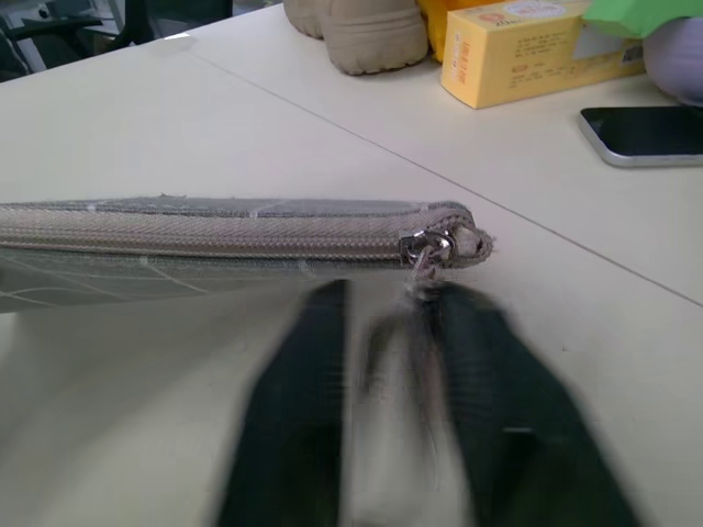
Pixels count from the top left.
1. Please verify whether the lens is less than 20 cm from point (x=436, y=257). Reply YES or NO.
YES
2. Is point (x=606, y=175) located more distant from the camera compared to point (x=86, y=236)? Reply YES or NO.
YES
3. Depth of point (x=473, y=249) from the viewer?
About 9.2 cm.
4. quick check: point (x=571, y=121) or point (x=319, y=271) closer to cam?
point (x=319, y=271)
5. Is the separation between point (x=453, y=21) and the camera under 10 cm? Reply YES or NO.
NO
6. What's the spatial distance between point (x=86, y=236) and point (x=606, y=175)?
29.2 cm
